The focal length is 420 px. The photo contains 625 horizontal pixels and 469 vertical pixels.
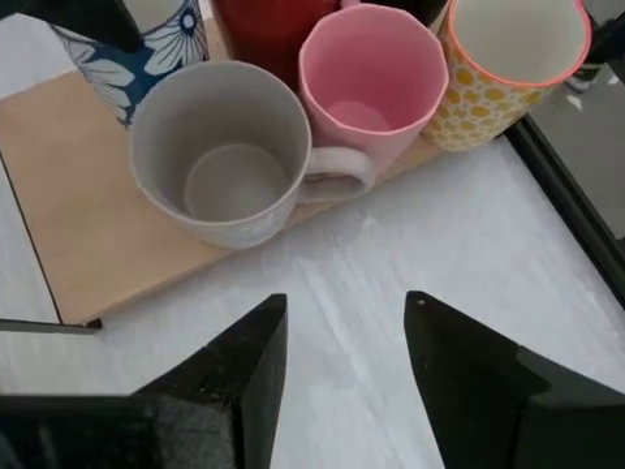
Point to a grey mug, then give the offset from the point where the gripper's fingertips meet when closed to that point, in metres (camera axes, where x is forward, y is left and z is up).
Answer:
(222, 153), offset (0.209, 0.077, 0.081)

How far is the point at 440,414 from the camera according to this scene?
8.5 cm

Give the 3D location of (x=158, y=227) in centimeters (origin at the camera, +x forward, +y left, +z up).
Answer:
(31.1, 11.5, 0.5)

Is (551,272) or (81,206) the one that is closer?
(81,206)

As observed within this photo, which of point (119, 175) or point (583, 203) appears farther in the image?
point (583, 203)

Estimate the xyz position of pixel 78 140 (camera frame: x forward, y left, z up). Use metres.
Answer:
(0.323, 0.183, 0.074)

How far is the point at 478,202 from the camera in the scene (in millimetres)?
380

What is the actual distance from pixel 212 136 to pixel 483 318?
26.2 cm

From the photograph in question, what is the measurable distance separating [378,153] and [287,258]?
0.442ft

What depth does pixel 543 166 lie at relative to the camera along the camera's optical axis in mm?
380

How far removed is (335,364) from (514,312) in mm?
159

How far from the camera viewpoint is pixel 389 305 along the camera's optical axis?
351mm

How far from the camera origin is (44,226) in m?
0.304

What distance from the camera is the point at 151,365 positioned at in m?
0.326

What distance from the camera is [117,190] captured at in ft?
1.035

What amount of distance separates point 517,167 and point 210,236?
11.67 inches

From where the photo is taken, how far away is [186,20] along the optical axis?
22.9 centimetres

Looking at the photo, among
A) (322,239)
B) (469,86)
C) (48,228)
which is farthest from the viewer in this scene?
(322,239)
